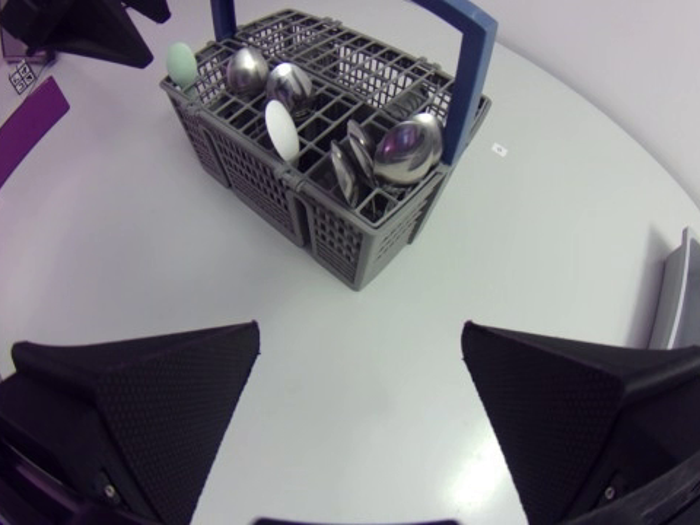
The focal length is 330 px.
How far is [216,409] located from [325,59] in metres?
0.244

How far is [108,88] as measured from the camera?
371 millimetres

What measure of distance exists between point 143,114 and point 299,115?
310mm

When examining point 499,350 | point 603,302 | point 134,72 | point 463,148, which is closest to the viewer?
point 499,350

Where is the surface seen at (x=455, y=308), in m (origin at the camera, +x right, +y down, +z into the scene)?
(0.090, 0.040, 0.272)

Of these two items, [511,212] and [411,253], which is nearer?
[411,253]

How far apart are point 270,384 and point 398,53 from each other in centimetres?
27.7

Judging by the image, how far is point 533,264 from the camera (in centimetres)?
29.0

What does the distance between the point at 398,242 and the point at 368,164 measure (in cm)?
10.4

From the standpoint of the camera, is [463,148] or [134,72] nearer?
[463,148]

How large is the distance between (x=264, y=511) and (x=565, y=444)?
24.9cm

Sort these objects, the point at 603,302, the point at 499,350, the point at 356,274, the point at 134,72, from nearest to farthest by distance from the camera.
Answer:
the point at 499,350
the point at 356,274
the point at 603,302
the point at 134,72

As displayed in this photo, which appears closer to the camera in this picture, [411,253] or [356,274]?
[356,274]

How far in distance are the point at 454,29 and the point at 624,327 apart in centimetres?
52.4

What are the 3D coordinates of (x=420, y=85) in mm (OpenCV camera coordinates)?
(49, -126, 208)

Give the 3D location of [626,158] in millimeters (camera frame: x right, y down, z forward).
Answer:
(431, -158, 365)

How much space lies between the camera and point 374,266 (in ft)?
0.771

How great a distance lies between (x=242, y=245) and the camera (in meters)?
0.285

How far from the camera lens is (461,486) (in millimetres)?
216

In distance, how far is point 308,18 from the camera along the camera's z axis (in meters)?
0.238

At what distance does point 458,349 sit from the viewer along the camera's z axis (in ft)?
0.851

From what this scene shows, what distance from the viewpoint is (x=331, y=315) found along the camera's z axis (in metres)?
0.266

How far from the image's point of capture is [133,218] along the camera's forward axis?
29.0 cm
